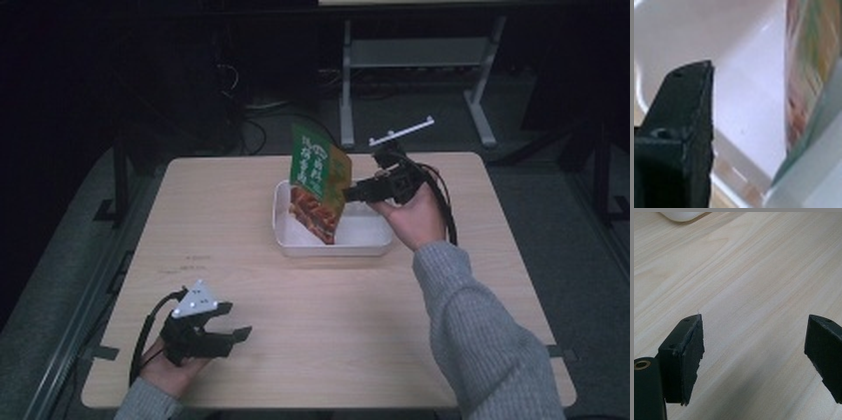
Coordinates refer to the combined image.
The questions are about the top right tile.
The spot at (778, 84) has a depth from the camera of 31.1 centimetres.
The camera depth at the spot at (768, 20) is 33.2 centimetres.
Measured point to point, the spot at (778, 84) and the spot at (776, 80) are 0.3 centimetres apart.
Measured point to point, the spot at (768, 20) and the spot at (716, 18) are 4.8 centimetres apart.
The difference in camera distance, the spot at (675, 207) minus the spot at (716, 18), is -22.6 centimetres.
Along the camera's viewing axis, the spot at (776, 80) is 31.2 centimetres out.
